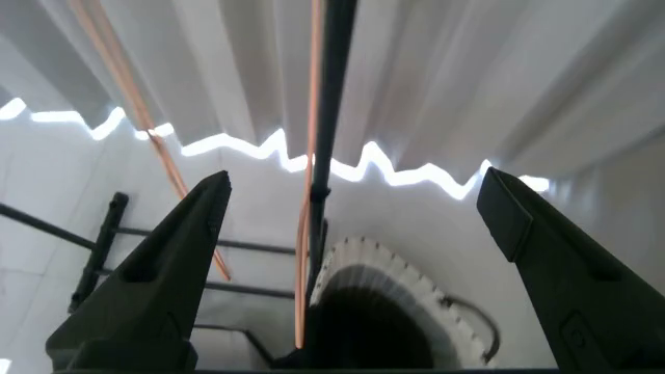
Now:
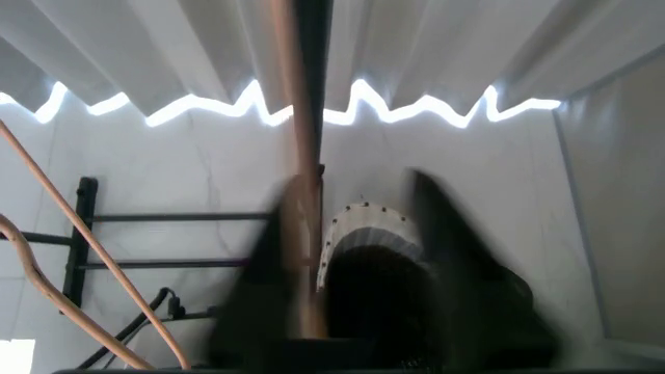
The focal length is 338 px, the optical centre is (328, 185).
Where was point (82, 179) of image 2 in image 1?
[116, 193]
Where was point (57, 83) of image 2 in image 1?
[117, 108]
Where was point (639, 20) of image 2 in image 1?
[608, 121]
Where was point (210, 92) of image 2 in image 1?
[241, 134]
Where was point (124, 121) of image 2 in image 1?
[163, 148]
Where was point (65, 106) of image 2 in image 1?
[118, 129]
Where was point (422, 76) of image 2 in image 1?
[425, 146]
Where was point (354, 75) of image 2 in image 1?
[367, 137]
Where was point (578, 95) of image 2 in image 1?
[565, 177]
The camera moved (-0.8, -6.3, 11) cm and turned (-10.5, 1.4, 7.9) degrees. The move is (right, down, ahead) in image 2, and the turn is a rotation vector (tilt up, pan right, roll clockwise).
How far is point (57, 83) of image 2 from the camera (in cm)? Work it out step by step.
In image 1: (117, 108)
Lens distortion: small
Corrected for the turn = (117, 108) rotated by (10.5, -1.4, -7.9) degrees = (80, 71)
Shift in x = 80 - 57 = 23 px
Pixels from centre = 80 - 328 = -248 px
Depth = (focal length × move right - pixels from centre × move ahead) / shift = (338 × (-0.8) - (-248) × 11) / 23 = (-270.4 - (-2728)) / 23 = 2457.6 / 23 = 106.9 cm
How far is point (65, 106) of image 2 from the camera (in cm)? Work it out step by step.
In image 1: (118, 129)
Lens distortion: small
Corrected for the turn = (118, 129) rotated by (10.5, -1.4, -7.9) degrees = (87, 94)
Shift in x = 87 - 65 = 22 px
Pixels from centre = 87 - 328 = -241 px
Depth = (focal length × move right - pixels from centre × move ahead) / shift = (338 × (-0.8) - (-241) × 11) / 22 = (-270.4 - (-2651)) / 22 = 2380.6 / 22 = 108.2 cm
